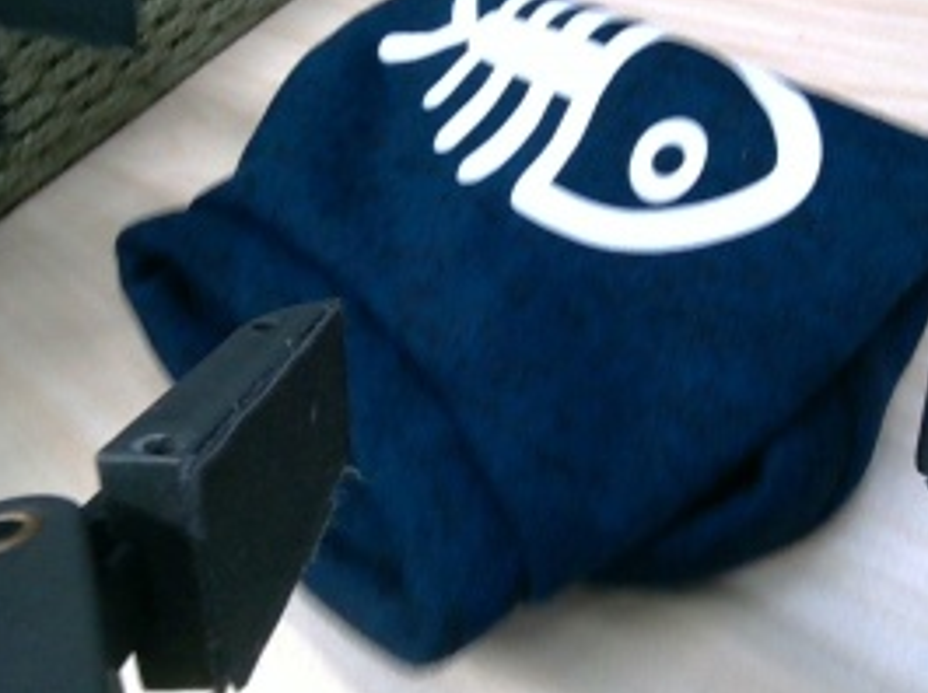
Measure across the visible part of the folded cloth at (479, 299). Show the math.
Real size: about 18.8 cm
Endpoints: (230, 178), (856, 484)
Size in pixels = sqrt((856 - 230)^2 + (484 - 178)^2) = 697 px
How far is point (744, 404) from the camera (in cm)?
15.2
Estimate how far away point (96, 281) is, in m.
0.281
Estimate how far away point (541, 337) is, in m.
0.171
